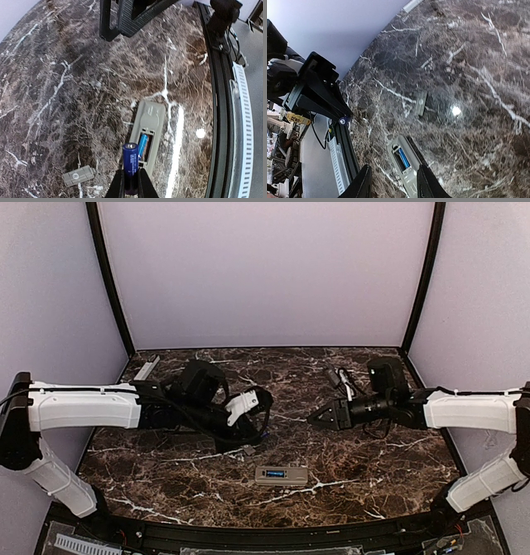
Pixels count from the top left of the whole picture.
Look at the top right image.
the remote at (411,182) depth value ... 21 cm.
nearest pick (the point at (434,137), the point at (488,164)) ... The point at (488,164).
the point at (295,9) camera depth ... 45 cm.
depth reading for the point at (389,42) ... 53 cm.
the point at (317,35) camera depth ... 57 cm.
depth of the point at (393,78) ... 41 cm.
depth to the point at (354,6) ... 57 cm.
